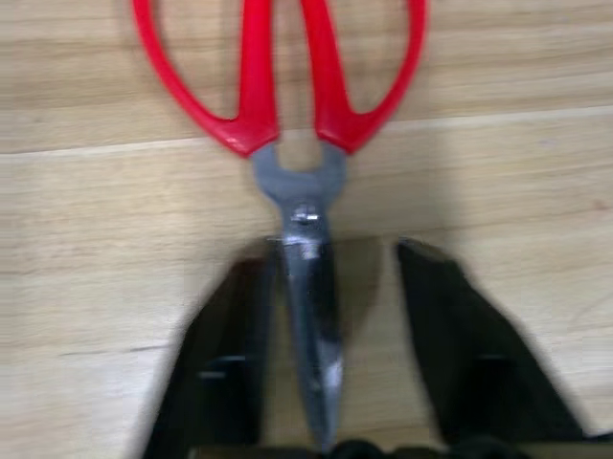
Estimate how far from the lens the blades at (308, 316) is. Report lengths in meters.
0.103 m
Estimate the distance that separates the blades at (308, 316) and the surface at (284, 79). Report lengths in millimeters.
69 mm
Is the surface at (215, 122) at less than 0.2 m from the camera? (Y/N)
Y
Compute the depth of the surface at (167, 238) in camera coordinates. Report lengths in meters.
0.106 m
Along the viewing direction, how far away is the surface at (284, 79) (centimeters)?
11.0 cm
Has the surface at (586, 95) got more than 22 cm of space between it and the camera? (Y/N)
N
